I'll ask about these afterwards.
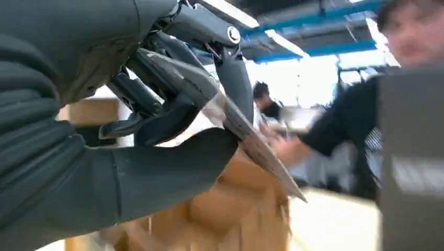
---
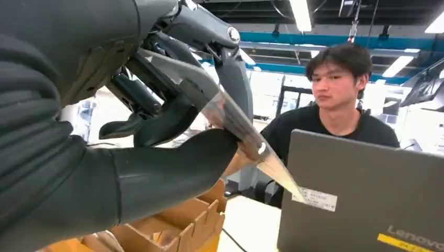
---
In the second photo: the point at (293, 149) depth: 12.4 in
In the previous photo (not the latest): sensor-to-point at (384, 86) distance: 6.9 in
